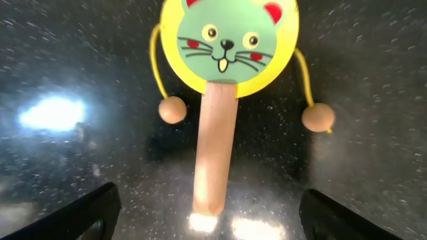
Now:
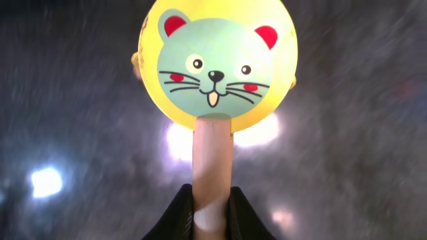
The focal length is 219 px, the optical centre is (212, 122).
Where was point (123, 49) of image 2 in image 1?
out of view
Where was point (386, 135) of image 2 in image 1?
out of view
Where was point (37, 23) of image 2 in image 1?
out of view
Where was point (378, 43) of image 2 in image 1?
out of view
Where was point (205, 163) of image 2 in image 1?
moved
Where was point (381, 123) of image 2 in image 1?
out of view
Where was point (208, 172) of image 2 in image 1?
moved
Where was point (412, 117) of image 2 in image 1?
out of view
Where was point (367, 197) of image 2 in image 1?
out of view
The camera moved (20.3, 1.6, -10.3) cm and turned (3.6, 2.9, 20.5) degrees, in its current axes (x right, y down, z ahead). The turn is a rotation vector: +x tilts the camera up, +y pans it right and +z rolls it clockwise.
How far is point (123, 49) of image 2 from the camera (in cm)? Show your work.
Same point in image 1: out of view, so can't triangulate
Depth by eye ≈ 19.5 cm
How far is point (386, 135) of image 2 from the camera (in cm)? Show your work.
Same point in image 1: out of view, so can't triangulate
Depth by eye ≈ 23.4 cm
